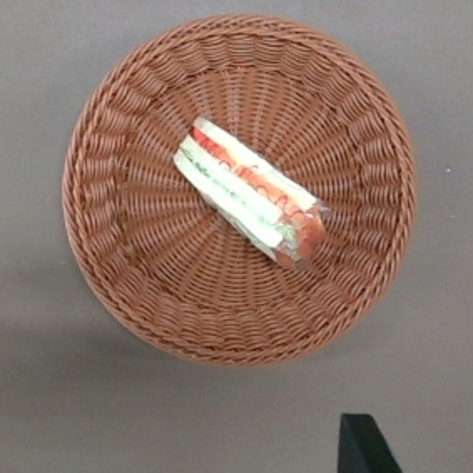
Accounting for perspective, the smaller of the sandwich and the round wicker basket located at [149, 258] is the sandwich.
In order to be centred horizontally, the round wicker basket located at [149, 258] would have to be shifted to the right.
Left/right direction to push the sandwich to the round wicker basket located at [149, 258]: left.
